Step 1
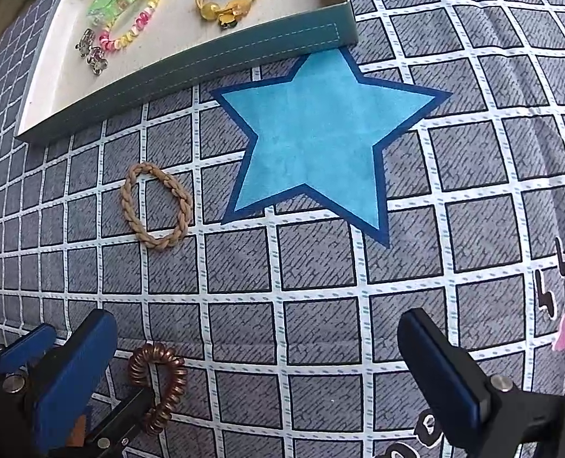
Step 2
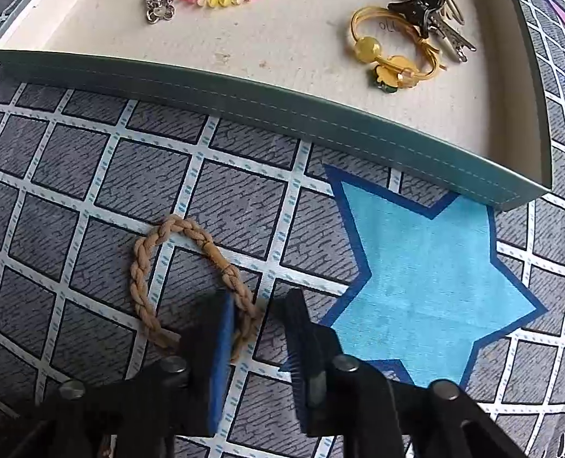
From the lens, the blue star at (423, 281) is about 13 cm away.
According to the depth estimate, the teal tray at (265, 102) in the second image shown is 12 cm from the camera.
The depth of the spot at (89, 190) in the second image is 13 cm.
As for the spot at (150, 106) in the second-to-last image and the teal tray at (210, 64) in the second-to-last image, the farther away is the spot at (150, 106) in the second-to-last image.
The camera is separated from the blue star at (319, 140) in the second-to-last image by 17 cm.
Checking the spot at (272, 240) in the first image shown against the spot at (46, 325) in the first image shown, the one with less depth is the spot at (272, 240) in the first image shown.
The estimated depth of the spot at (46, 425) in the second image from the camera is 5 cm.
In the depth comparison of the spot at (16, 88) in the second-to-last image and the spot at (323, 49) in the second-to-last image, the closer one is the spot at (323, 49) in the second-to-last image.
